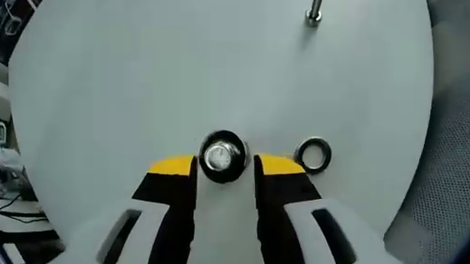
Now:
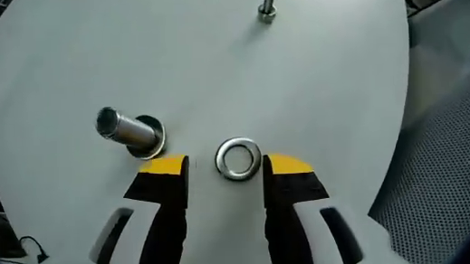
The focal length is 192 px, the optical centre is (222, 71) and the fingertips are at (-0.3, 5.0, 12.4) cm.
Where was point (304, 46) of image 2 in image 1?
[349, 45]
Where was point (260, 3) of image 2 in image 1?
[306, 9]
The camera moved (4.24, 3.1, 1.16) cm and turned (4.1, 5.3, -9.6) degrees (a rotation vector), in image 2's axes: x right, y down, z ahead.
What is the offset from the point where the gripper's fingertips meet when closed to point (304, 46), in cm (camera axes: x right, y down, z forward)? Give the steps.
Same point in image 1: (349, 45)
Lens distortion: significant, but it mostly cancels in the depth
Without the rotation = (349, 45) rotated by (-4.1, -5.3, 9.6) degrees = (326, 79)
Shift in y = 79 - 46 = 33 px
Pixels from centre = 79 - 71 = 8 px
Depth = (focal length * move down - pixels from centre * move ahead) / shift = (192 * 3.1 - 8 * 1.16) / 33 = (595.2 - 9.28) / 33 = 585.92 / 33 = 17.8 cm
Right of the camera ~ 8.2 cm
Down from the camera ~ -2.4 cm
Offset = (right, down, depth) - fingertips = (8.2, -2.4, 17.8) - (-0.3, 5.0, 12.4) = (8.5, -7.4, 5.4) cm
Is that point where the fingertips would close? no
